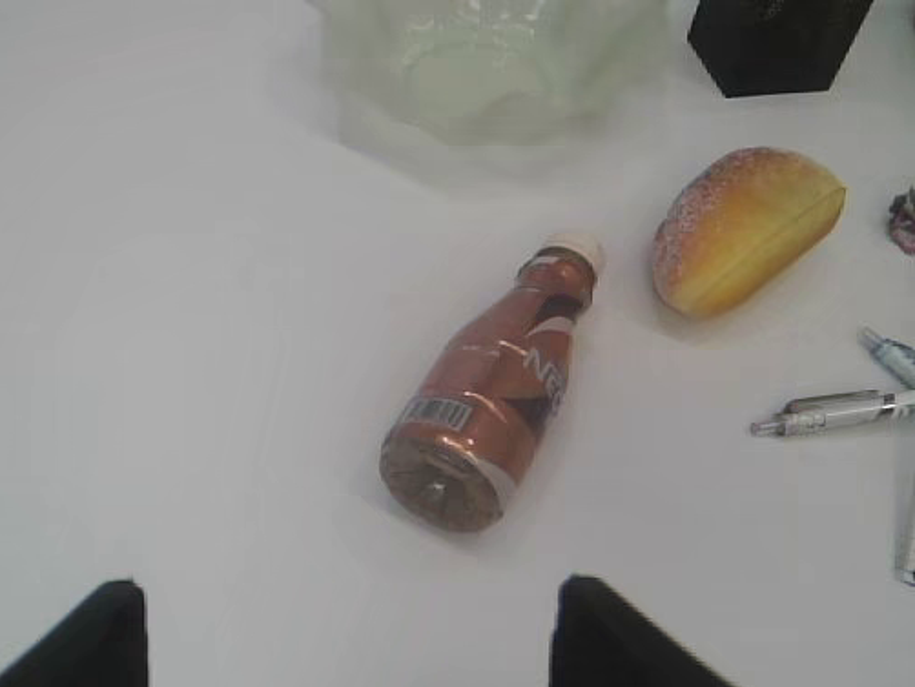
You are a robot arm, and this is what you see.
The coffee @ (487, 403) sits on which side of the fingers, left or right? Right
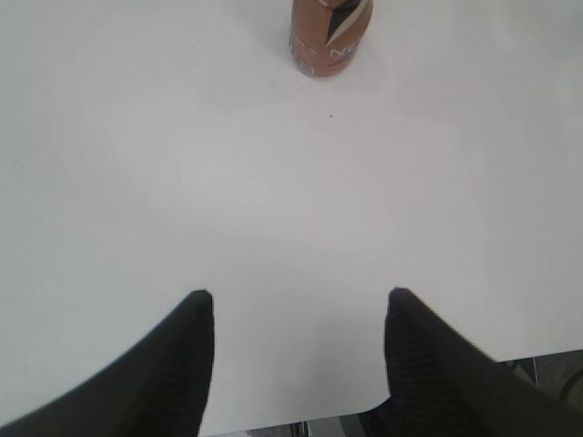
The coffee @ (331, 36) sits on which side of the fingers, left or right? Right
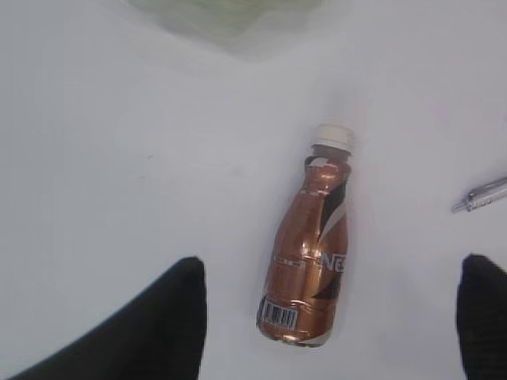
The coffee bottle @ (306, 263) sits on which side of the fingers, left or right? Left
